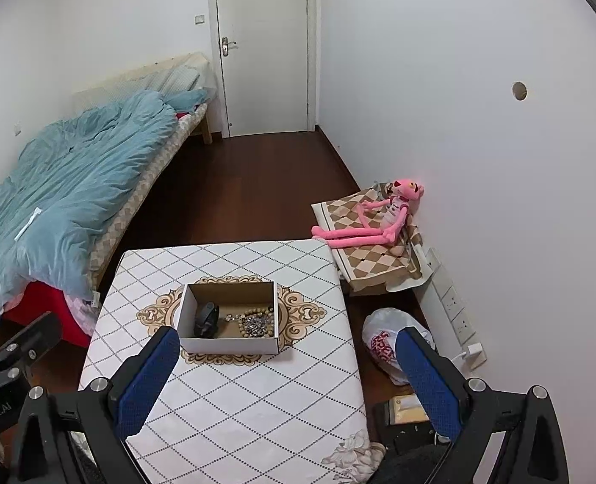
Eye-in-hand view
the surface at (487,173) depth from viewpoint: 0.541 metres
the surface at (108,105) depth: 1.501 metres
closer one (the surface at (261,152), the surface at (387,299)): The surface at (387,299)
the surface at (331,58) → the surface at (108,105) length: 1.839 metres
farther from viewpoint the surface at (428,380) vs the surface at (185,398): The surface at (185,398)
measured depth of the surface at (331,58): 1.679 metres
